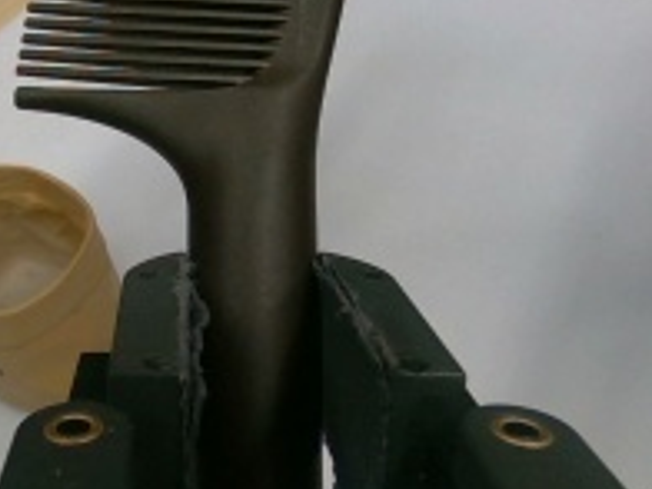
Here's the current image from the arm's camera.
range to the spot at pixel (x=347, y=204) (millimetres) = 360
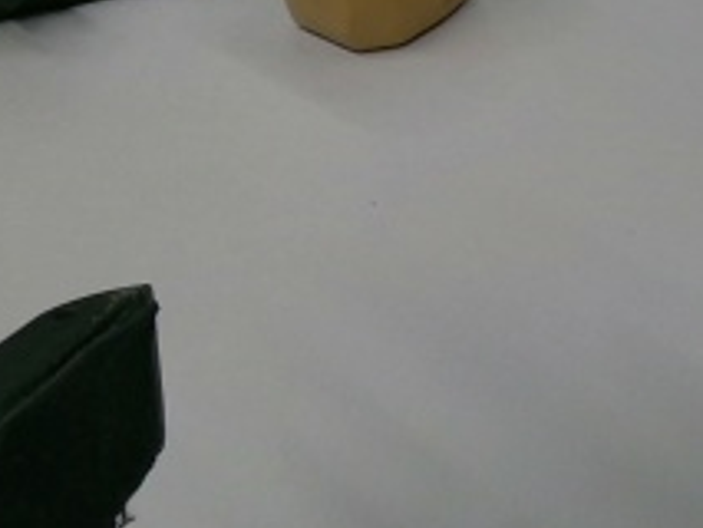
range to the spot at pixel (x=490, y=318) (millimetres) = 200
